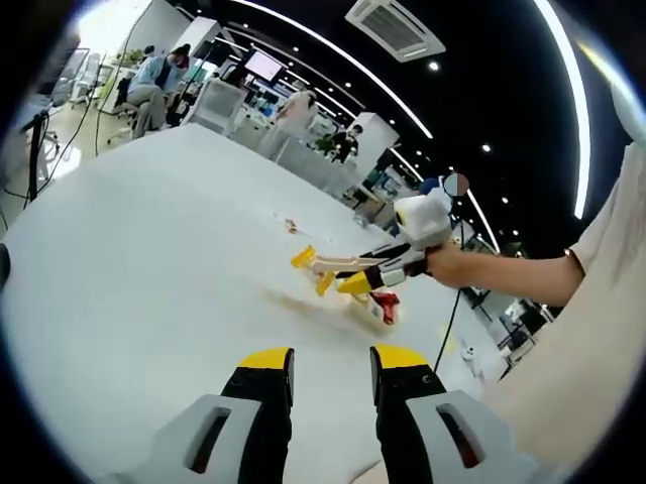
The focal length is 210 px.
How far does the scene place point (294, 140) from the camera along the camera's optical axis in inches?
43.73

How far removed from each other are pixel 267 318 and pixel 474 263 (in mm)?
312

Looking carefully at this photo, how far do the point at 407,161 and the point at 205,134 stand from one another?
5465mm

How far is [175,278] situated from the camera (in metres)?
0.225

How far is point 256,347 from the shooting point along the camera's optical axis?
0.774 ft

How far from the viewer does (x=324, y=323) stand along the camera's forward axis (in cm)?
35.3

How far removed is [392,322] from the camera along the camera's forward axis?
18.80 inches

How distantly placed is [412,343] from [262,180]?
0.693 metres

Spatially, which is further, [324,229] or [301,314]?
[324,229]

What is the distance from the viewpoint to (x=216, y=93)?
132.2cm

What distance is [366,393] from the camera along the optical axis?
0.892 ft

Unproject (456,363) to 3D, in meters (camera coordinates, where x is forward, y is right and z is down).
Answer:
(0.543, 0.428, 0.386)

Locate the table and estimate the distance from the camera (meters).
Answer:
(151, 292), 0.185 meters

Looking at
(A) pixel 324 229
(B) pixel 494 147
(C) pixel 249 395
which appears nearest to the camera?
(C) pixel 249 395

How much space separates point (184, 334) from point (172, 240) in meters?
0.156

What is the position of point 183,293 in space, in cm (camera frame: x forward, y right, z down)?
(21.9, -18.2, 5.8)

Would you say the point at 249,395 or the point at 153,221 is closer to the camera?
the point at 249,395

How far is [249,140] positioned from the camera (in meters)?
2.127
